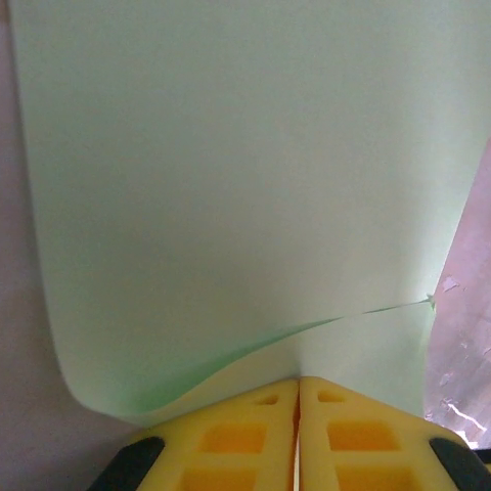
Operator: Distance between end-effector fingertips and the paper sheet located at (253, 168)? (in m)
Robot: 0.056 m
